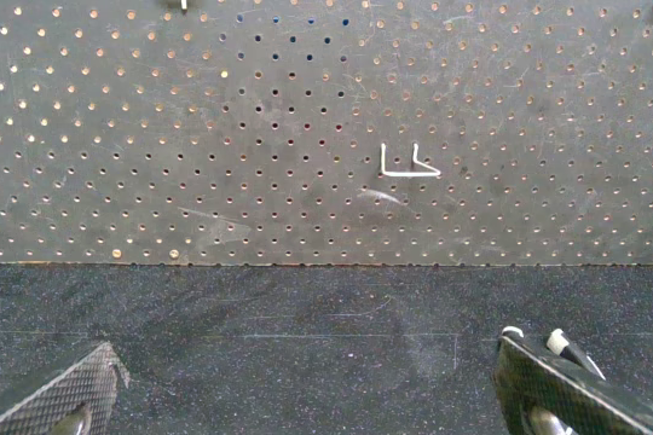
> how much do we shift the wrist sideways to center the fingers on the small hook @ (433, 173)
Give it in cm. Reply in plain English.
In the left-right direction, the small hook @ (433, 173) is displaced from the claw by 9.9 centimeters to the right.
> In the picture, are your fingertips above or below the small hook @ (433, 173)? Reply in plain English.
The fingertips appear below the small hook @ (433, 173) in the picture.
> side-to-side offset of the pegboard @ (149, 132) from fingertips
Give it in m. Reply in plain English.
Measured sideways from the fingers, the position of the pegboard @ (149, 132) is 0.132 meters to the left.
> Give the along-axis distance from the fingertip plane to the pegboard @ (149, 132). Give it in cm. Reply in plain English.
Projected onto the approach axis, the distance from the fingertips to the pegboard @ (149, 132) comes to 23.1 centimeters.
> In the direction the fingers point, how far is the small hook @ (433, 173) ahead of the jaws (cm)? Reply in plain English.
Moving straight along its axis, the tool tip reaches the level of the small hook @ (433, 173) after 24.5 centimeters.
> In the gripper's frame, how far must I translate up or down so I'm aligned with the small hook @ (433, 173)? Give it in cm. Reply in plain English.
For the arm to point straight at the small hook @ (433, 173), its up/down shift in the tool frame is 3.8 centimeters down.
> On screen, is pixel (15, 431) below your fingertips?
Yes.
